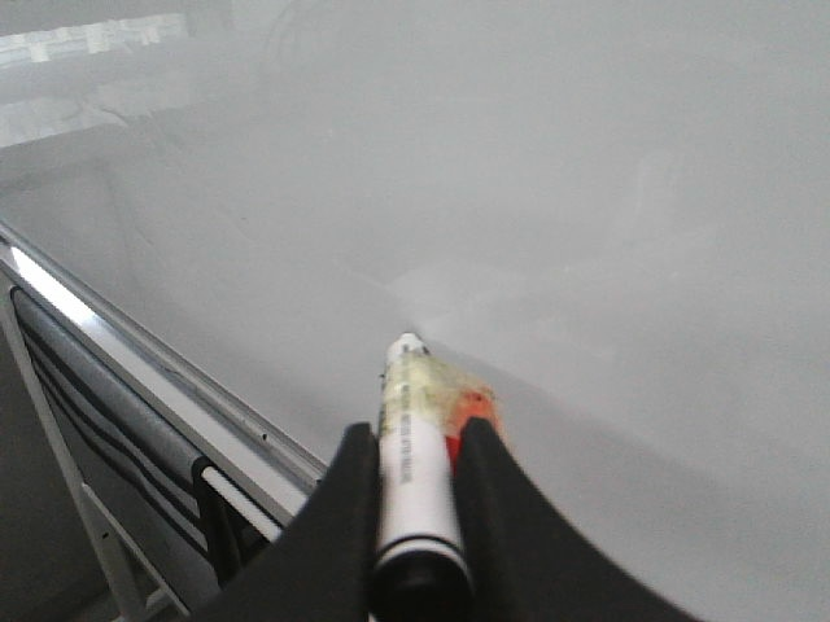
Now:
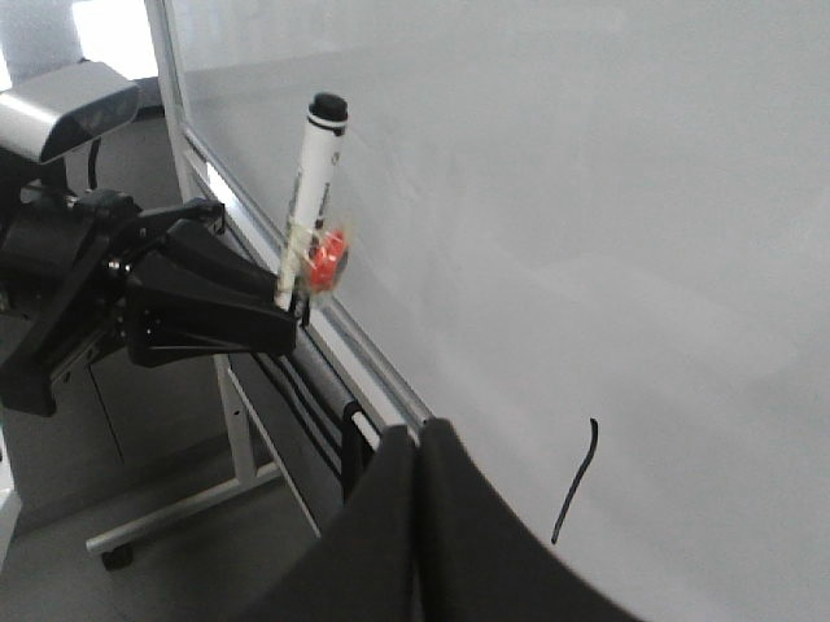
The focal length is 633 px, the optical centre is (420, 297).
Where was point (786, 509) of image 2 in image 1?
[613, 342]
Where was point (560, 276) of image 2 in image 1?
[337, 179]
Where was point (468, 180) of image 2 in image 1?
[226, 113]
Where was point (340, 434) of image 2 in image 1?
[195, 502]
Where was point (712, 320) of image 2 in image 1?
[482, 147]
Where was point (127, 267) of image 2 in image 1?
out of view
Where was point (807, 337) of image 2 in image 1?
[571, 113]
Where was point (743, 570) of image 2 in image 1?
[596, 444]
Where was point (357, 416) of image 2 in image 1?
[208, 473]
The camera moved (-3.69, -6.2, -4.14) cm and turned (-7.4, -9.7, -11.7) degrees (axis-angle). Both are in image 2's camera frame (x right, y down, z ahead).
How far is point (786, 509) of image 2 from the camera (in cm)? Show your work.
In image 1: (613, 342)
Lens distortion: small
Corrected for the turn = (613, 342) rotated by (7.4, 9.7, 11.7) degrees = (730, 313)
Shift in y = 313 - 509 = -196 px
Pixels from centre = 313 - 297 = 16 px
Depth = (focal length * move down - pixels from centre * move ahead) / shift = (633 * (-6.2) - 16 * (-4.14)) / (-196) = (-3924.6 - (-66.24)) / (-196) = -3858.36 / (-196) = 19.7 cm
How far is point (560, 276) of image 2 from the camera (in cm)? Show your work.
In image 1: (337, 179)
Lens distortion: small
Corrected for the turn = (337, 179) rotated by (7.4, 9.7, 11.7) degrees = (478, 89)
Shift in y = 89 - 276 = -187 px
Pixels from centre = 89 - 297 = -208 px
Depth = (focal length * move down - pixels from centre * move ahead) / shift = (633 * (-6.2) - (-208) * (-4.14)) / (-187) = (-3924.6 - 861.12) / (-187) = -4785.72 / (-187) = 25.6 cm
